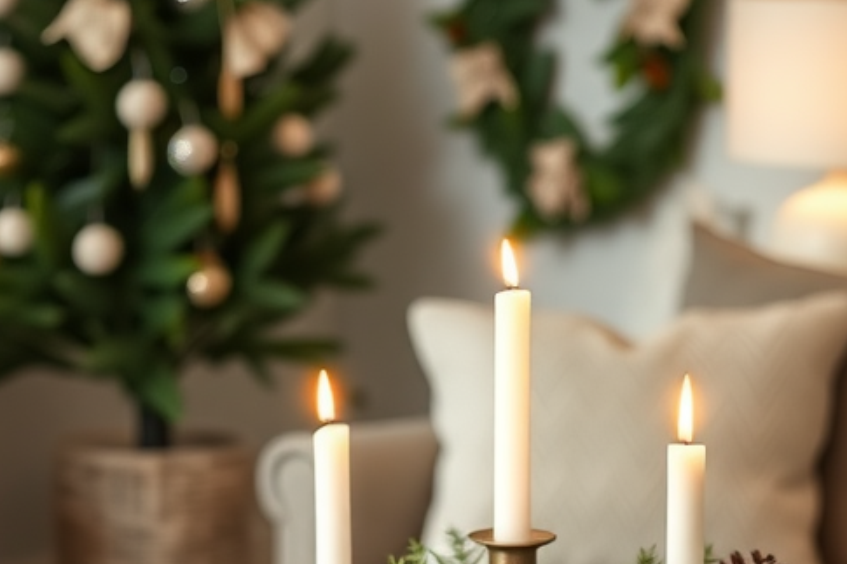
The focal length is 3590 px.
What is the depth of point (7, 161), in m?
4.91
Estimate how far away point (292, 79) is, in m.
5.23
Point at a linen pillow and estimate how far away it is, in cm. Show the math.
Position in the image: (634, 428)
Edges: (433, 428), (825, 428)
Size in the image = 825 - 433 = 392 px
Actual size ≈ 43.5 cm
Distance = focal length · actual size / size in the image = 3590 · 43.5 / 392 = 398.4 cm
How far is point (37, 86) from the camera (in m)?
4.92
